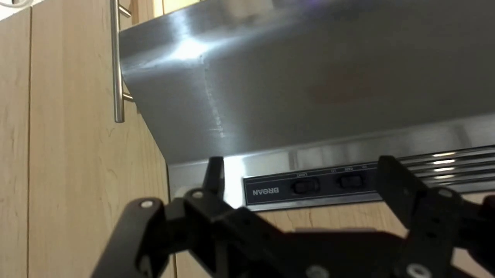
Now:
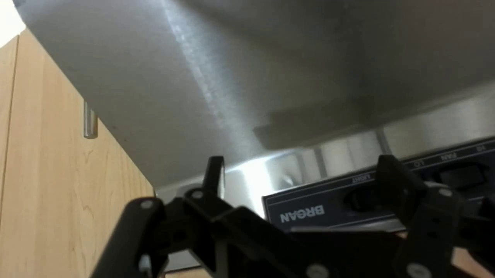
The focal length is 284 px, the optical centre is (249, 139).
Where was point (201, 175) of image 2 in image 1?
[202, 159]
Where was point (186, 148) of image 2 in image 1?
[197, 144]
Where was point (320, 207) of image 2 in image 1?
[276, 188]
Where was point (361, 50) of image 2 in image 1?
[308, 110]
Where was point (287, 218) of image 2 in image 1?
[256, 193]
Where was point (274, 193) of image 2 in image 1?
[250, 177]
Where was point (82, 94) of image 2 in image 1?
[143, 114]
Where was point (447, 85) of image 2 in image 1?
[355, 129]
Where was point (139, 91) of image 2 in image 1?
[178, 116]
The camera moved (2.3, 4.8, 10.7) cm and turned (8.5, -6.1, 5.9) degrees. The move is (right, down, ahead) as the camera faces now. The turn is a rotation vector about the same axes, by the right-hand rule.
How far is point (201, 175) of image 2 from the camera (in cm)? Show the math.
In image 1: (202, 159)
Lens distortion: small
Corrected for the turn = (202, 159) rotated by (-8.5, 6.1, -5.9) degrees = (236, 205)
Parallax in x = 236 − 201 = 35 px
Pixels from centre = 236 − 249 = -13 px
Depth = (focal length × move right − pixels from centre × move ahead) / parallax = (284 × 2.3 − (-13) × 10.7) / 35 = (653.2 − (-139.1)) / 35 = 792.3 / 35 = 22.6 cm
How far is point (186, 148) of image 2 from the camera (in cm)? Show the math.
In image 1: (197, 144)
Lens distortion: small
Corrected for the turn = (197, 144) rotated by (-8.5, 6.1, -5.9) degrees = (230, 190)
Parallax in x = 230 − 186 = 44 px
Pixels from centre = 230 − 249 = -19 px
Depth = (focal length × move right − pixels from centre × move ahead) / parallax = (284 × 2.3 − (-19) × 10.7) / 44 = (653.2 − (-203.3)) / 44 = 856.5 / 44 = 19.5 cm
